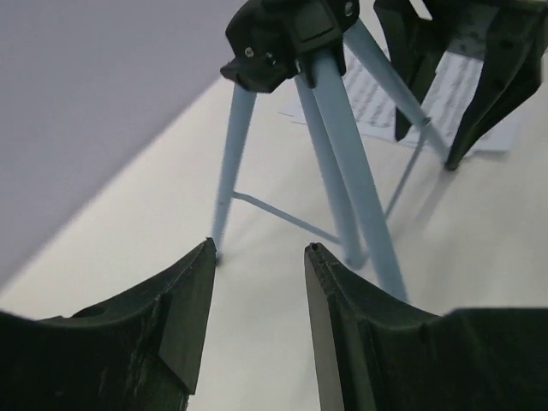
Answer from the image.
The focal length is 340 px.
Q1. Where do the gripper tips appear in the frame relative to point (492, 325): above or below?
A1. The gripper tips appear above point (492, 325) in the frame.

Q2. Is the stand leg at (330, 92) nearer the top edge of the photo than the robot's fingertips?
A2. Yes.

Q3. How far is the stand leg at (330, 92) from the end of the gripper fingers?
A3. Distance from the fingertips to the stand leg at (330, 92): 7.6 centimetres.

